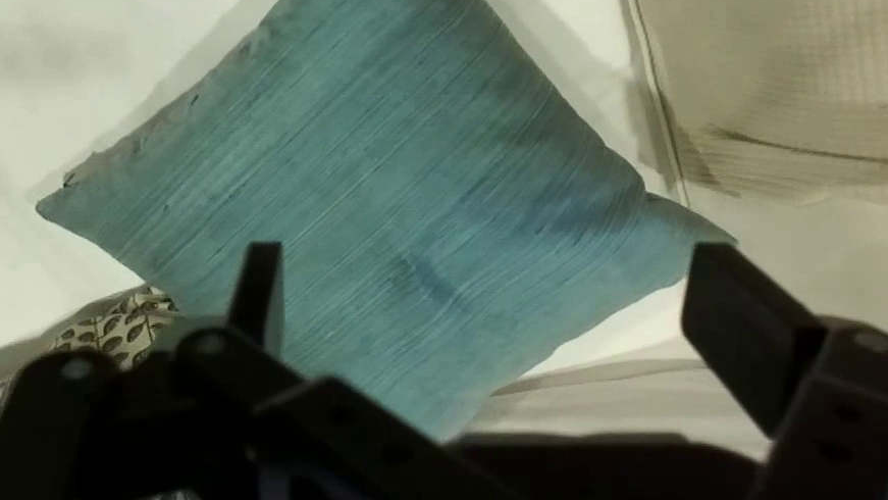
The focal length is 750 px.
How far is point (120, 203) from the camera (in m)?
0.54
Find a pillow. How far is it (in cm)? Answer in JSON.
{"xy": [377, 142], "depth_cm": 49.1}
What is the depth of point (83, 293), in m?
0.68
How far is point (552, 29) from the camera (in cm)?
60.9
